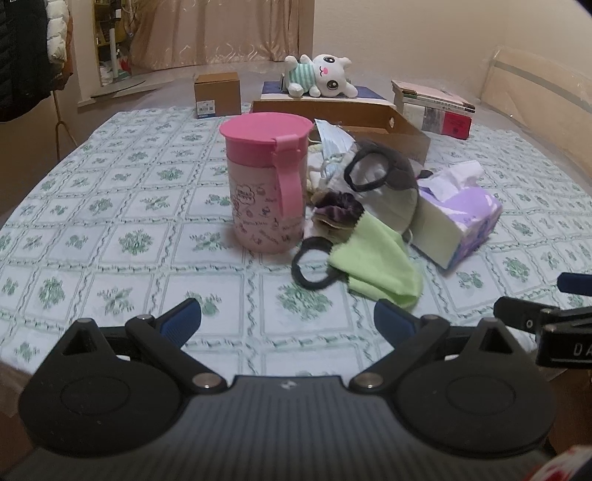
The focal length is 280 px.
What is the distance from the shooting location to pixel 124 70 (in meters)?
1.602

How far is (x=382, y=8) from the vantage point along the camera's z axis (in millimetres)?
1080

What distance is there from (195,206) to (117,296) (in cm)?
16.8

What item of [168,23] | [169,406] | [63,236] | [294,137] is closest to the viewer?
[169,406]

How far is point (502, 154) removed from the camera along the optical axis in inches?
23.76

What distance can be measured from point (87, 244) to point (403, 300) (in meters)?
0.387

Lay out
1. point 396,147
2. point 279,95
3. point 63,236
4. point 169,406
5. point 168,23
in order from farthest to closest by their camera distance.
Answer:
point 168,23
point 279,95
point 396,147
point 63,236
point 169,406

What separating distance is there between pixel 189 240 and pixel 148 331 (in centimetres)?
24.7

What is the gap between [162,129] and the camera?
606mm

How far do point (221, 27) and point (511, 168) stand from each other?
6.967 feet

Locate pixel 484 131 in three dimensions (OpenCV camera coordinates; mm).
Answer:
(703, -366, 754)

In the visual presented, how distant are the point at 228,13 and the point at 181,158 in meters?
1.921

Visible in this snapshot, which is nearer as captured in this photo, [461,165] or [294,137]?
[294,137]

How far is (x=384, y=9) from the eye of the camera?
1085 mm

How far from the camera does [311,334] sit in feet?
0.760

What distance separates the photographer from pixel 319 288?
269 mm

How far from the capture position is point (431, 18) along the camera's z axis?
108.6cm

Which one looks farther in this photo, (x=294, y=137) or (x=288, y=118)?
(x=288, y=118)

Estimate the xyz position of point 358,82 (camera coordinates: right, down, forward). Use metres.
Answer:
(0.338, -0.722, 1.146)

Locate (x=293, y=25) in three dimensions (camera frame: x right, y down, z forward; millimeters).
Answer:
(39, -1563, 1635)

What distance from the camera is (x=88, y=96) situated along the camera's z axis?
4.230 ft

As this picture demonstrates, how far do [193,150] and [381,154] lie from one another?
36.9cm

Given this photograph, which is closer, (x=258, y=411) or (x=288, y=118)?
(x=258, y=411)
